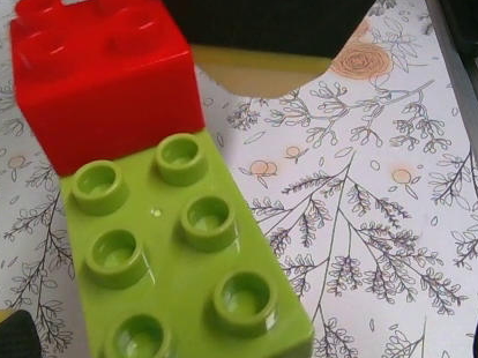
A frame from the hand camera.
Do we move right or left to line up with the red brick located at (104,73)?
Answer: Left
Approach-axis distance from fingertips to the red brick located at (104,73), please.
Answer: 0.8 centimetres
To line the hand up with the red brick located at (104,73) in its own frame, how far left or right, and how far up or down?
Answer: Left: 2.6 centimetres, up: 5.2 centimetres
